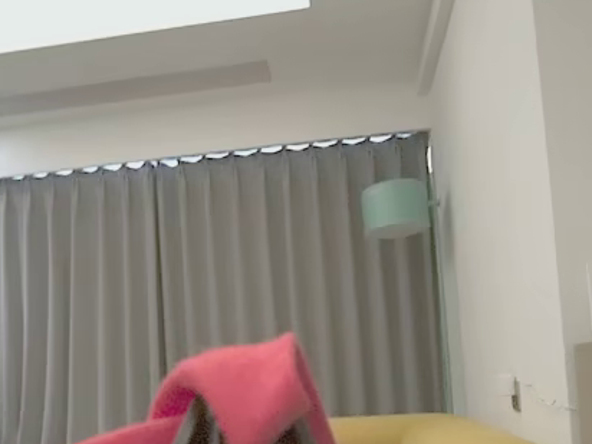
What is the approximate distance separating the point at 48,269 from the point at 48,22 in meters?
1.295

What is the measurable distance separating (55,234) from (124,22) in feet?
4.084

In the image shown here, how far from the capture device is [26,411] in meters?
3.541

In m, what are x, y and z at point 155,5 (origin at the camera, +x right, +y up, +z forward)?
(-0.567, 0.875, 2.966)

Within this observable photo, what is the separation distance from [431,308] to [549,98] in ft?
6.088

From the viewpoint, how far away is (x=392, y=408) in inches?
130.10

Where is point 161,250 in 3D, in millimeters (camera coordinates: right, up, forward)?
(-677, -153, 3622)

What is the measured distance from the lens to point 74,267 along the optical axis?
3.665 m

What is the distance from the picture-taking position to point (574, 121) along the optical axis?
162.3cm

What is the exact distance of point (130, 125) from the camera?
12.251 feet

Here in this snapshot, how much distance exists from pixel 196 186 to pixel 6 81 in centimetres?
104.4

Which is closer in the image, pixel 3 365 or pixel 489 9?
pixel 489 9

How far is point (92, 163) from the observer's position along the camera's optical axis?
3.717 m

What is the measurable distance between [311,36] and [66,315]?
1.833m

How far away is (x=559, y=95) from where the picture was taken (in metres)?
1.643

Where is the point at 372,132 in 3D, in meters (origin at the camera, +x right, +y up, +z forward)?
(0.370, 0.418, 3.567)

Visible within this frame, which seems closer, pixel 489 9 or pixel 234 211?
pixel 489 9

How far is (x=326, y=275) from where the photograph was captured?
348.0cm

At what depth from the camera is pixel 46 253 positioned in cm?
370.0

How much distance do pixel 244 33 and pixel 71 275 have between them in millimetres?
1525
